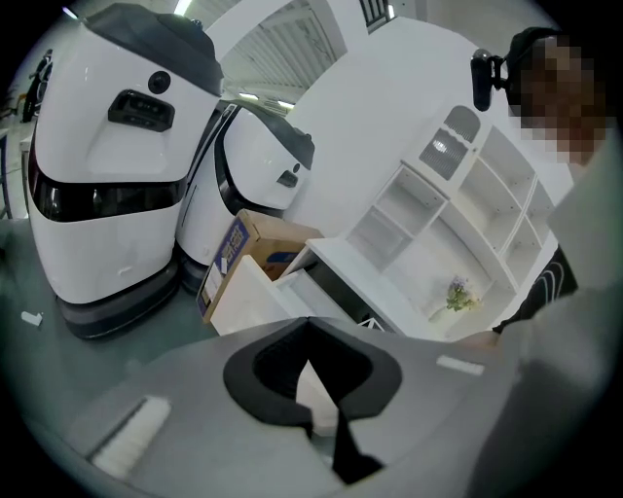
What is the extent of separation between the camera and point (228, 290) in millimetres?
235

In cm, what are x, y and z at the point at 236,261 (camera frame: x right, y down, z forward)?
(-25.1, 5.2, 47.6)

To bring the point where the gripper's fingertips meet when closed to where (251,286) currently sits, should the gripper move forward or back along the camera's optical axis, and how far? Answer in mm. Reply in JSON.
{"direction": "forward", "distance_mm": 95}

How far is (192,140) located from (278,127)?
338 millimetres

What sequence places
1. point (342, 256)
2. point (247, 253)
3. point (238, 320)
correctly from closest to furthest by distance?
point (238, 320), point (247, 253), point (342, 256)

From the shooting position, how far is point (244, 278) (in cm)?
21.1

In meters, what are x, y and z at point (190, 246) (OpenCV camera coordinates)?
(-0.607, 0.002, 0.634)

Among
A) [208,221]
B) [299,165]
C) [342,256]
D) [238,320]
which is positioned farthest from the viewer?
[299,165]

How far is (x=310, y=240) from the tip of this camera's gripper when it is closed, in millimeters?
319

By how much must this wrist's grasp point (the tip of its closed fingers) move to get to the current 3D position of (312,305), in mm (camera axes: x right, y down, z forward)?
(6, 157, 385)

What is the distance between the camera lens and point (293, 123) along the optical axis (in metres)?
1.089

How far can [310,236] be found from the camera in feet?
2.459

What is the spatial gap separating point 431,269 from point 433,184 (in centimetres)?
52.7

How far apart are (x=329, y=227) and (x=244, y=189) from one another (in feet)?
2.021

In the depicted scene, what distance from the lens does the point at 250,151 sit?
51.5 centimetres

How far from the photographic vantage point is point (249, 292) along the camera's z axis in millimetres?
209

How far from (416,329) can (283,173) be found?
858 mm

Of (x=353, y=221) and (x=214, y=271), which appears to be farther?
(x=353, y=221)

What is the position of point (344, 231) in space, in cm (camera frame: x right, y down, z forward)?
(18.0, -7.4, 74.2)

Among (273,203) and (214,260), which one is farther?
(273,203)

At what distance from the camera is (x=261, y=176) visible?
0.582 m

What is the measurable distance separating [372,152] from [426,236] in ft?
2.165

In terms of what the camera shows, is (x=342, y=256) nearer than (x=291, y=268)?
No

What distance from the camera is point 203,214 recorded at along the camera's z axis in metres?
0.581

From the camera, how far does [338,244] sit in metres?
0.638

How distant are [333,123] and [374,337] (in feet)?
4.450

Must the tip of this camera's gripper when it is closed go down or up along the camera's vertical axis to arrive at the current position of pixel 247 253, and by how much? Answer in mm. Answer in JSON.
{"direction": "up", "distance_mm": 31}
